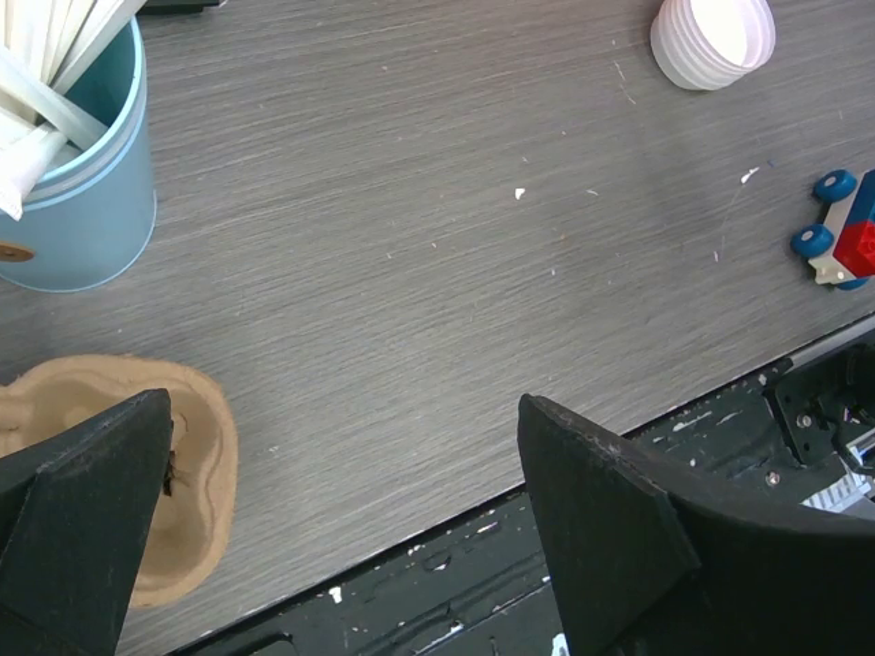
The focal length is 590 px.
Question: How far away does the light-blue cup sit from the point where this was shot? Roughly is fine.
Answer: Roughly 26 centimeters.

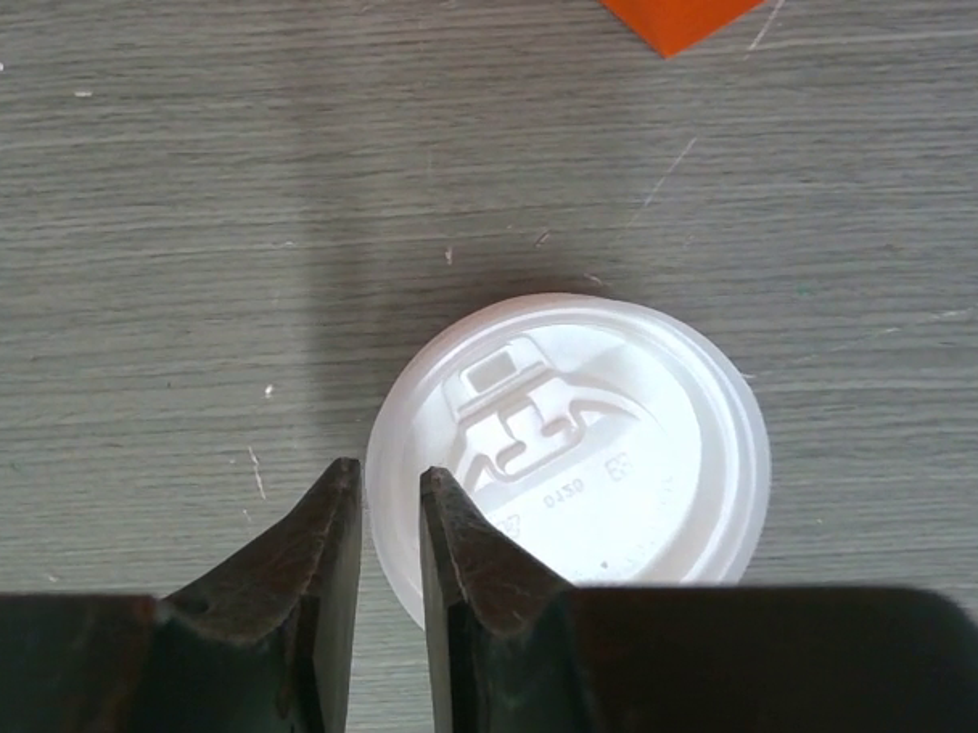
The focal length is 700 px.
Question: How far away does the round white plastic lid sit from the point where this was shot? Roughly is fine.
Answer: Roughly 17 centimeters.

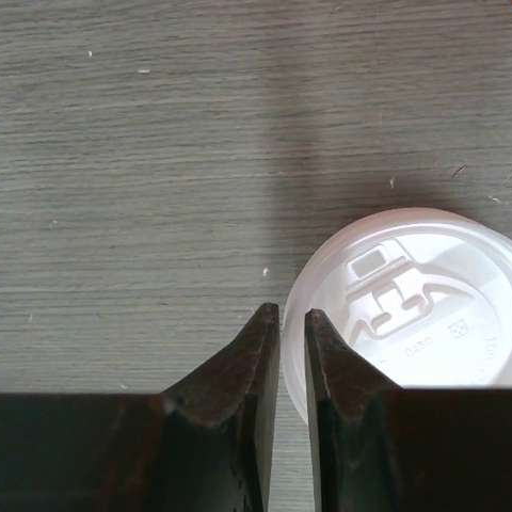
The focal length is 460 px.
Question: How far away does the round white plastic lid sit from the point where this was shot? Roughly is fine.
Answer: Roughly 15 centimeters.

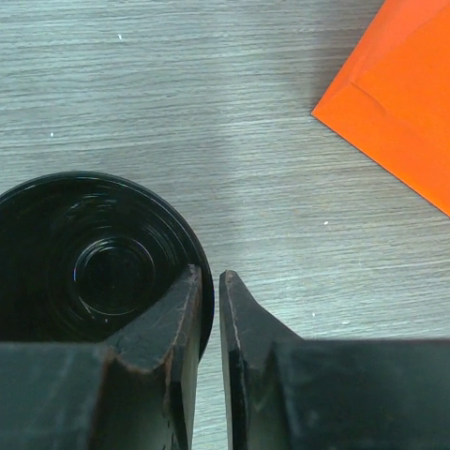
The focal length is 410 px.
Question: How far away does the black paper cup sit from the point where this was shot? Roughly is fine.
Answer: Roughly 19 centimeters.

